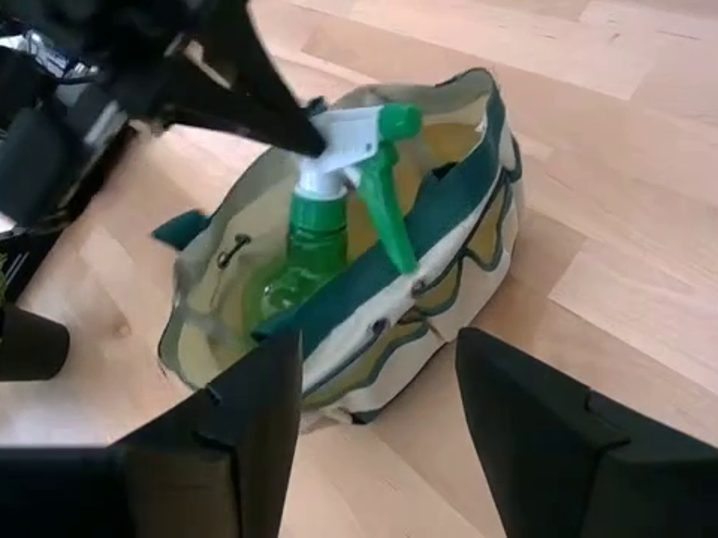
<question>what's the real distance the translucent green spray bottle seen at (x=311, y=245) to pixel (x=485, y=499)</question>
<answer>18.9 centimetres or so.</answer>
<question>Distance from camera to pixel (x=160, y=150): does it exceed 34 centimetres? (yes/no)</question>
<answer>Yes.</answer>
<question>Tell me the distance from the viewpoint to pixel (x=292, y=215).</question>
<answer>Close to 22.6 centimetres.</answer>
